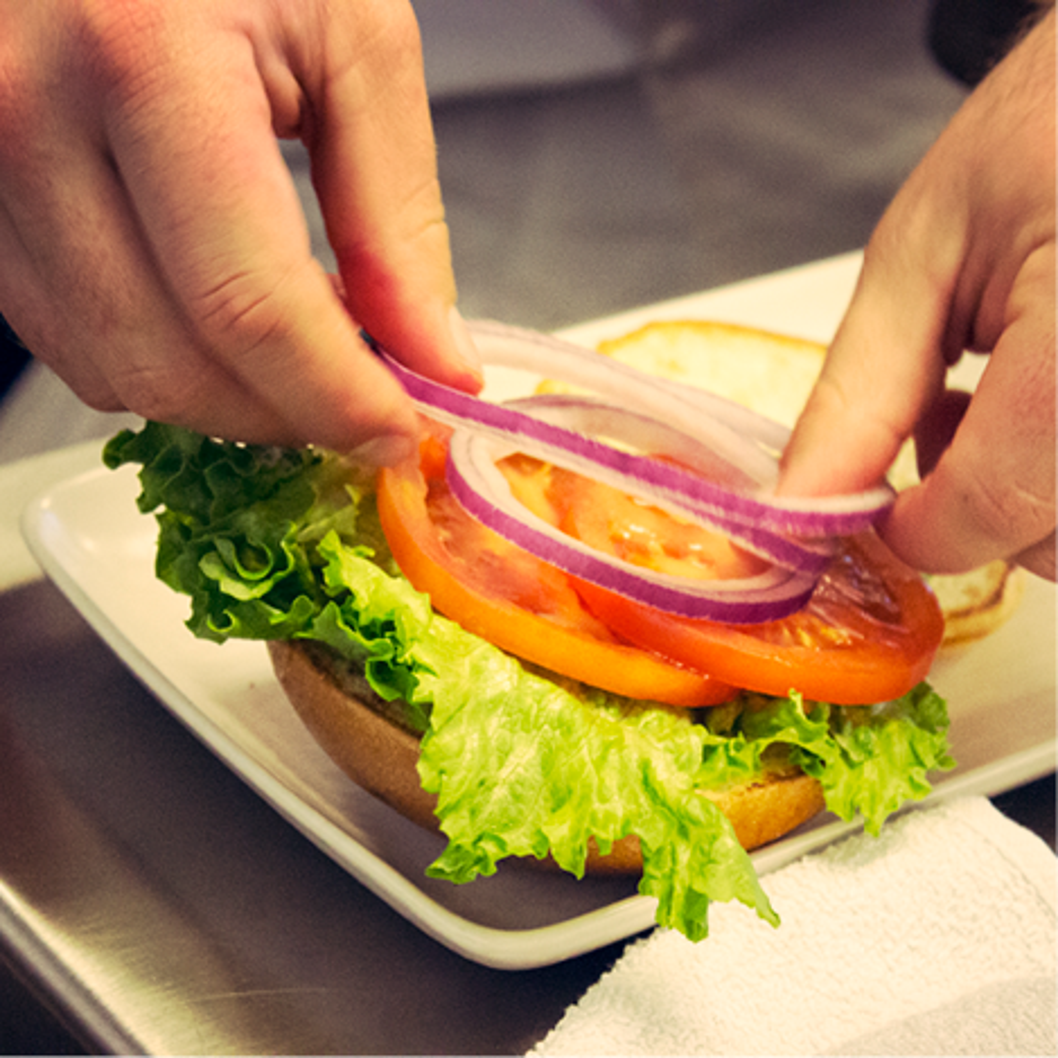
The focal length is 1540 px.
Q1. Please report the distance between the lens and pixel 783,675. [mm]
A1. 264

Q2. Please report the distance between the lens and pixel 556,673. [mm]
A2. 268

Q3. Please report the distance between the lens and the sliced red onion at 653,479. [mm]
A3. 270

Q4. Please report the distance between the lens and the white cloth towel. [mm]
A4. 262

Q5. Please report the distance between the lens and the green leaf lettuce. [mm]
A5. 254

Q6. Please report the distance between the lens and pixel 756,813. [mm]
A6. 269

Q7. Not the pixel distance, the real one: how far is the green leaf lettuce at 497,700 from pixel 756,813, in mm?
A7. 52

Q8. quick q: the open-faced sandwich at 574,614 under 500 millimeters from the cam? True or false?
A8. true

